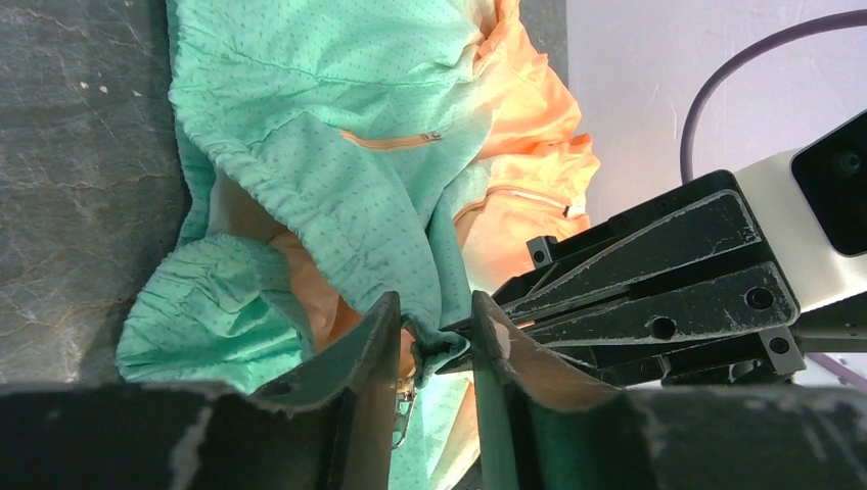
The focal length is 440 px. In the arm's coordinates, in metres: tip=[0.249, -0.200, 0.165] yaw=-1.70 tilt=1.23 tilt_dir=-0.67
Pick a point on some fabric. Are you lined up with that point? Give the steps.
Fabric: at (351, 211)
Spot straight below the gripper: (208, 291)
Error right in the image ≈ 0.028 m
Error up in the image ≈ 0.039 m
Image right, in the arm's axes = (cos(yaw), sin(yaw)) = (cos(-1.70), sin(-1.70)) = (-0.129, -0.992)
Image up, in the arm's axes = (-sin(yaw), cos(yaw)) = (0.992, -0.129)
Move = error right · image right + error up · image up = 0.028 · (-0.129, -0.992) + 0.039 · (0.992, -0.129) = (0.035, -0.033) m
New position = tip + move = (0.249, -0.200) + (0.035, -0.033) = (0.284, -0.233) m
Distance to move = √(0.035² + (-0.033)²) = 0.048 m
Lined up (within 0.02 m)? 0.048 ≥ 0.02, so no
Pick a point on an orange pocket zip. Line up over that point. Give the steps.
Orange pocket zip: at (405, 142)
Spot straight below the gripper: (208, 291)
Error right in the image ≈ 0.150 m
Error up in the image ≈ 0.112 m
Image right, in the arm's axes = (cos(yaw), sin(yaw)) = (cos(-1.70), sin(-1.70)) = (-0.129, -0.992)
Image up, in the arm's axes = (-sin(yaw), cos(yaw)) = (0.992, -0.129)
Move = error right · image right + error up · image up = 0.150 · (-0.129, -0.992) + 0.112 · (0.992, -0.129) = (0.092, -0.163) m
New position = tip + move = (0.249, -0.200) + (0.092, -0.163) = (0.341, -0.363) m
Distance to move = √(0.092² + (-0.163)²) = 0.187 m
Lined up already (within 0.02 m)? 0.187 ≥ 0.02, so no
